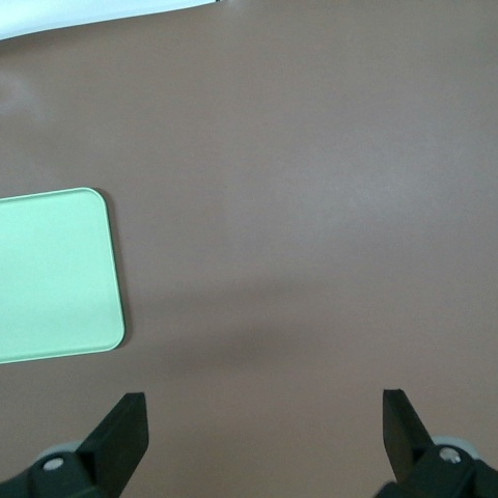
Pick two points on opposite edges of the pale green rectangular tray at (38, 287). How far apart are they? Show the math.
Actual span ≈ 26.6 cm
Edges: (22, 196), (42, 357)
Apparent span = √((42 − 22)² + (357 − 196)²) = 162 px
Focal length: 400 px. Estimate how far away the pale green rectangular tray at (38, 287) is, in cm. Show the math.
Depth = focal length × actual span / apparent span = 400 × 26.6 / 162 = 65.7 cm
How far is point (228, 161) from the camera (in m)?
0.633
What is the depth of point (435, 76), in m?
0.614
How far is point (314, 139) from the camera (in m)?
0.626
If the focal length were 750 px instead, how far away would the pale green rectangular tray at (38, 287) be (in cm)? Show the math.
Depth = focal length × actual span / apparent span = 750 × 26.6 / 162 = 123.1 cm
